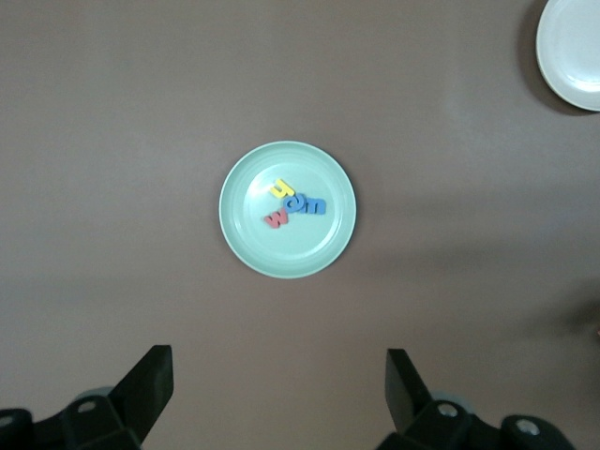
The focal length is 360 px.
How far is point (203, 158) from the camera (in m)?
0.55
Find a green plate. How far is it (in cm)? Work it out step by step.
Pixel: (303, 246)
Edge pixels: (219, 210), (355, 210)
Apparent size = 355 - 219 = 136 px
True size ≈ 19.9 cm
Depth = focal length * true size / apparent size = 360 * 19.9 / 136 = 52.7 cm
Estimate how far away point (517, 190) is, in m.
0.54
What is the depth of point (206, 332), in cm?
58.1
